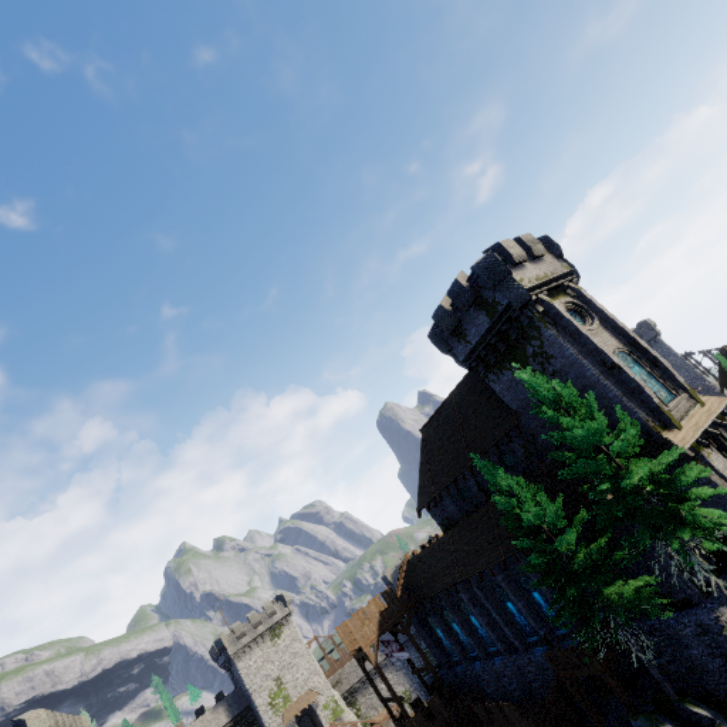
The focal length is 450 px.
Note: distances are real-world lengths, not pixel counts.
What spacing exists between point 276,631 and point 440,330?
179 ft

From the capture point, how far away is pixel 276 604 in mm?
65228

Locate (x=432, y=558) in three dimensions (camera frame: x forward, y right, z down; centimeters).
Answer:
(3853, 570, 1668)

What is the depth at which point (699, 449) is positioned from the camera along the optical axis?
23719 mm

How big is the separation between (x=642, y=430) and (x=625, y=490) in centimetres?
647

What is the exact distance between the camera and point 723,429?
1017 inches

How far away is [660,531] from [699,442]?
6.99 meters

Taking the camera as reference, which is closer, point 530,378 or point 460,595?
point 530,378

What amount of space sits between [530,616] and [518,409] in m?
13.6

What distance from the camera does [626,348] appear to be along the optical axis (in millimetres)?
27618

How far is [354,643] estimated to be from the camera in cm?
3823

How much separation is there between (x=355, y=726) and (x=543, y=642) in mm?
42322

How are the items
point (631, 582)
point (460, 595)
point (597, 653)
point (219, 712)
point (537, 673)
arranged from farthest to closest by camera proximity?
point (219, 712)
point (460, 595)
point (537, 673)
point (597, 653)
point (631, 582)

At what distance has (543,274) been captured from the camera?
2905cm

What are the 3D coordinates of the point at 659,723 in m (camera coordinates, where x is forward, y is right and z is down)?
(20.44, 12.93, 15.90)

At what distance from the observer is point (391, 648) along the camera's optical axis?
121 feet

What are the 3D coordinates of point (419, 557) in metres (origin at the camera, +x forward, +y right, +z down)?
(40.67, 4.89, 17.52)

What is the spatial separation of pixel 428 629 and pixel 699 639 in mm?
23968

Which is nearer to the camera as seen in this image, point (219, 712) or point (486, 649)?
point (486, 649)

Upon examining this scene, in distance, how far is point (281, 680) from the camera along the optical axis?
60.0 m

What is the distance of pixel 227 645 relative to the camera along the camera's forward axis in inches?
2356

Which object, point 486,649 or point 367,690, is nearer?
point 486,649

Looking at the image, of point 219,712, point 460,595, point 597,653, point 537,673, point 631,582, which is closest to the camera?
point 631,582
